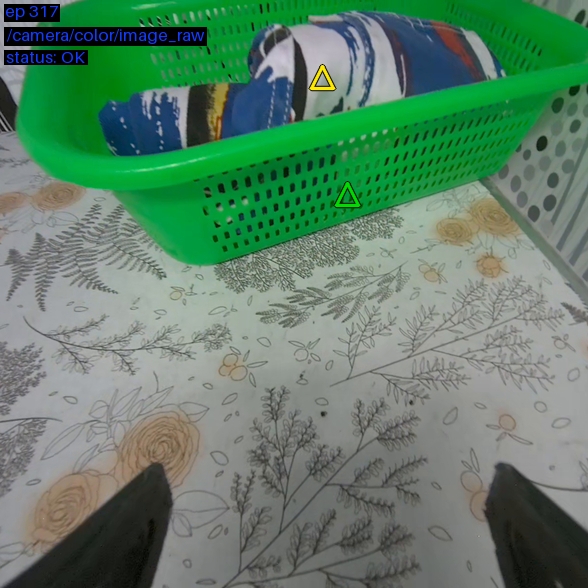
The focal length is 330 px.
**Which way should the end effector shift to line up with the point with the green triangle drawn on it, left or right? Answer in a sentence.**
In this image, the point with the green triangle drawn on it sits on the gripper's right.

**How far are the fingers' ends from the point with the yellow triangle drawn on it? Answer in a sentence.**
The point with the yellow triangle drawn on it lies roughly 7.3 in from the fingertips.

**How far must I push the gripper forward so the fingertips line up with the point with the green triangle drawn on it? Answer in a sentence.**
Projected onto the approach axis, the distance from the fingertips to the point with the green triangle drawn on it comes to 6.7 in.

